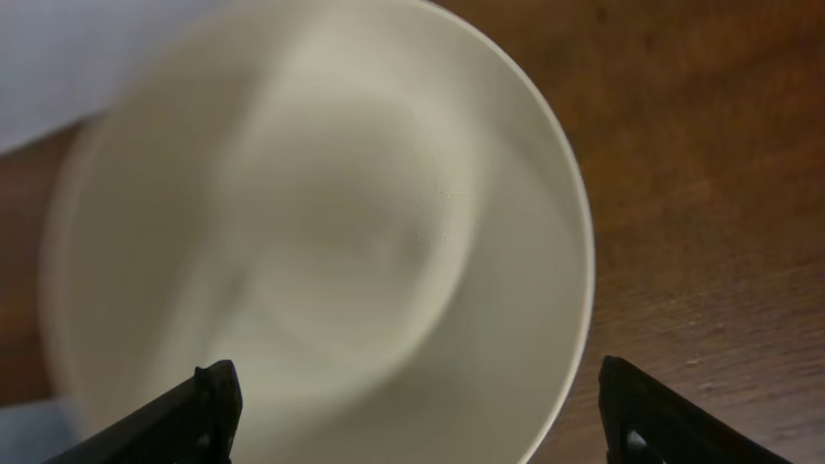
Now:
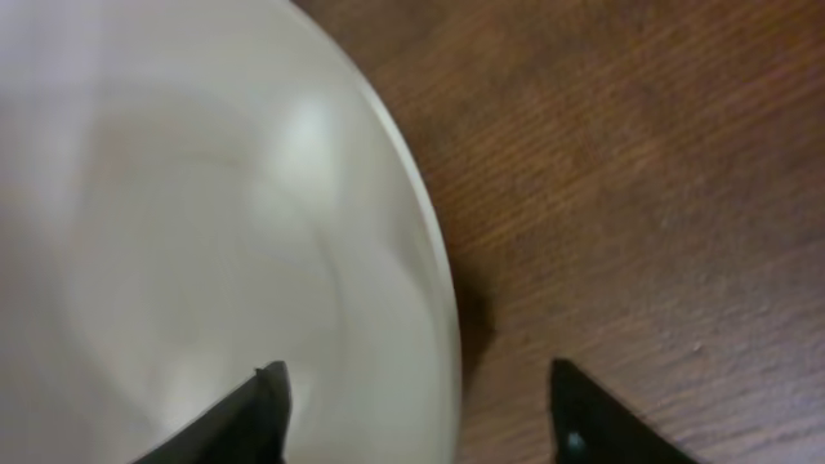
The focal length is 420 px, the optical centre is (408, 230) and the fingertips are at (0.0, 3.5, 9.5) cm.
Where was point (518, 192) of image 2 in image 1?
[606, 201]
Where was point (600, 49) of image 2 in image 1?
[678, 113]
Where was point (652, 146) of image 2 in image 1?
[706, 184]
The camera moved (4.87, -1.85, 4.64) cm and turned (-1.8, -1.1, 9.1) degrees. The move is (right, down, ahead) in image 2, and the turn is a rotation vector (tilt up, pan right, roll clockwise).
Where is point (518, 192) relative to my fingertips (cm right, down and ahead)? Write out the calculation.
In image 1: (606, 201)
Lens distortion: small
With the camera's turn undone = (606, 201) rotated by (1.8, 1.1, -9.1) degrees = (608, 155)
Parallax in x = 608 - 518 = 90 px
Pixels from centre = 608 - 408 = 200 px
Depth = (focal length × move right - pixels from centre × move ahead) / parallax = (420 × 4.87 - 200 × 4.64) / 90 = (2045.4 - 928) / 90 = 1117.4 / 90 = 12.4 cm
Right of the camera = (x - centre x) × depth / focal length = (518 - 408) × 12.4 / 420 = 3.2 cm
Down from the camera = (y - centre y) × depth / focal length = (192 - 230) × 12.4 / 420 = -1.1 cm
Offset = (right, down, depth) - fingertips = (3.2, -1.1, 12.4) - (0.0, 3.5, 9.5) = (3.2, -4.6, 2.9) cm
Between the fingers? no
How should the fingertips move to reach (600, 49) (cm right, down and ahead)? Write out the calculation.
In image 1: (678, 113)
Lens distortion: small
With the camera's turn undone = (678, 113) rotated by (1.8, 1.1, -9.1) degrees = (669, 54)
Parallax in x = 669 - 600 = 69 px
Pixels from centre = 669 - 408 = 261 px
Depth = (focal length × move right - pixels from centre × move ahead) / parallax = (420 × 4.87 - 261 × 4.64) / 69 = (2045.4 - 1211.04) / 69 = 834.36 / 69 = 12.1 cm
Right of the camera = (x - centre x) × depth / focal length = (600 - 408) × 12.1 / 420 = 5.5 cm
Down from the camera = (y - centre y) × depth / focal length = (49 - 230) × 12.1 / 420 = -5.2 cm
Offset = (right, down, depth) - fingertips = (5.5, -5.2, 12.1) - (0.0, 3.5, 9.5) = (5.5, -8.7, 2.6) cm
Between the fingers? no
